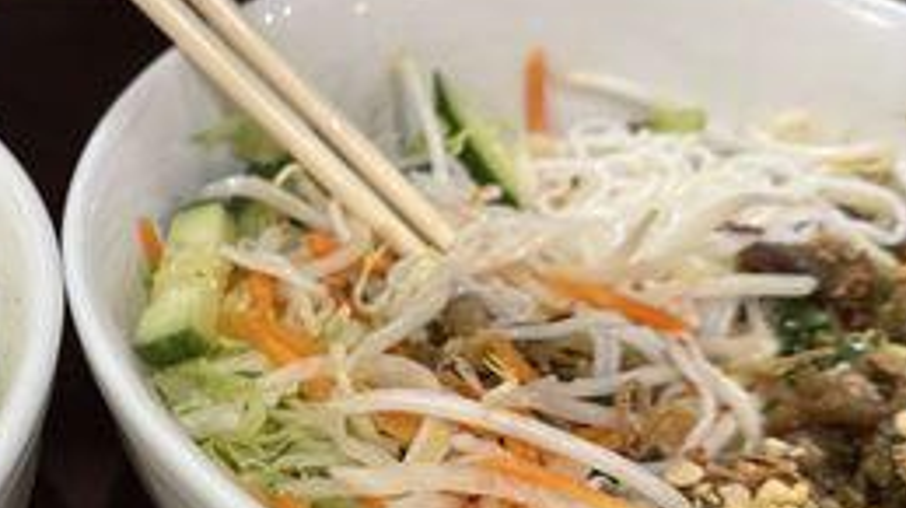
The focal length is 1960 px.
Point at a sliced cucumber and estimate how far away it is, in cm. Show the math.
Pixel: (187, 289)
Endpoints: (162, 366), (211, 204)
Span in pixels = √((211 − 162)² + (366 − 204)²) = 169 px
Actual span ≈ 3.2 cm
Distance from the camera = focal length × actual span / span in pixels = 1960 × 3.2 / 169 = 37.1 cm
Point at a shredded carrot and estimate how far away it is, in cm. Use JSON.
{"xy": [582, 495], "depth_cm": 33.9}
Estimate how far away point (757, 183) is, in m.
0.420
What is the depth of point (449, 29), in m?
0.440
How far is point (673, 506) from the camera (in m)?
0.342
